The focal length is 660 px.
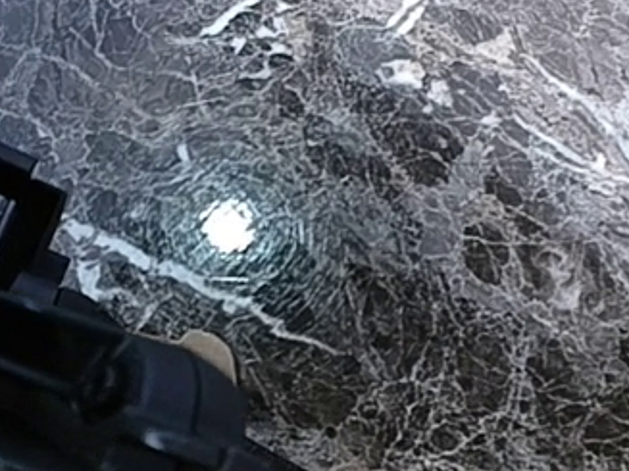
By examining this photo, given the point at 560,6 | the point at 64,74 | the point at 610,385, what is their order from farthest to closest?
the point at 64,74, the point at 560,6, the point at 610,385

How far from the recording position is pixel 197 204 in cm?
22.0

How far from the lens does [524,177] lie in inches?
8.15

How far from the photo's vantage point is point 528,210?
20.3 centimetres

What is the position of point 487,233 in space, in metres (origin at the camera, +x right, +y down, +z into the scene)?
(0.054, 0.000, 0.203)

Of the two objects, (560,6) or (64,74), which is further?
(64,74)

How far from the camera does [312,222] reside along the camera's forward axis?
21.2 cm

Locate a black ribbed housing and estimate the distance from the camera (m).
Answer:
(45,468), 0.047 m

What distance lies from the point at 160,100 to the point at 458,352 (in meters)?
0.139

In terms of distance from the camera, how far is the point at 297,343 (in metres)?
0.199

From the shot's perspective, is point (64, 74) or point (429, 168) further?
point (64, 74)

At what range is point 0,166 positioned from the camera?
0.118m

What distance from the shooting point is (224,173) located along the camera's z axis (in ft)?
0.731

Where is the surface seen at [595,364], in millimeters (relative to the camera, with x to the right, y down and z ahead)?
(85, 38, 184)

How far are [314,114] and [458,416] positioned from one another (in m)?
0.111

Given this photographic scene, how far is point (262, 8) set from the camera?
245 mm

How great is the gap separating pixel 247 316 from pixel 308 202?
1.64 inches

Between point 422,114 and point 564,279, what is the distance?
0.072 meters
